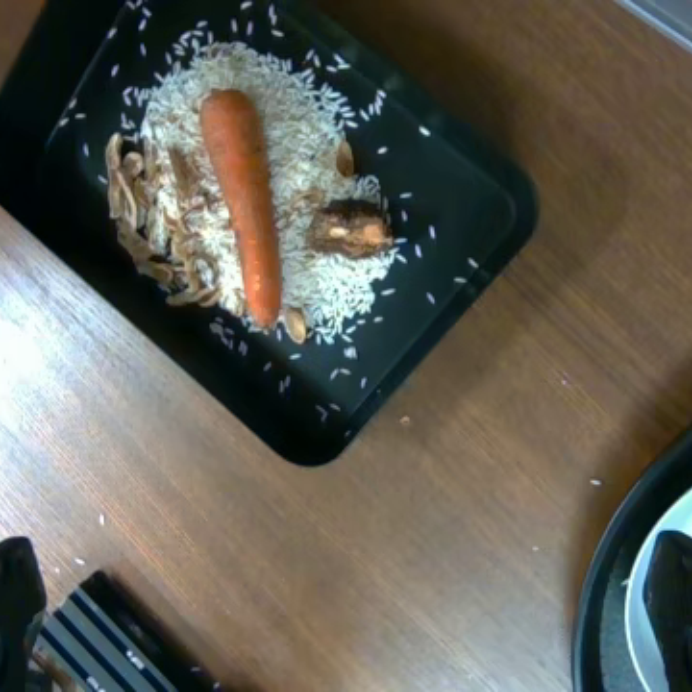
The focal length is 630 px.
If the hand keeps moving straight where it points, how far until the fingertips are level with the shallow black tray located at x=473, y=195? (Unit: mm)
About 255 millimetres along the axis.
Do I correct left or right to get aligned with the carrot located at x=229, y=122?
Left.
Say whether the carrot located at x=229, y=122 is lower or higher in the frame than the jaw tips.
The carrot located at x=229, y=122 is higher in the frame.
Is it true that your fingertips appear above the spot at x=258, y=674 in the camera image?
Yes.
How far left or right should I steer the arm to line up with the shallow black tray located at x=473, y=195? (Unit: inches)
I'd say 2.5 inches right.
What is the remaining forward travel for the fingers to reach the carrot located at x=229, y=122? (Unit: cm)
Roughly 26.6 centimetres.
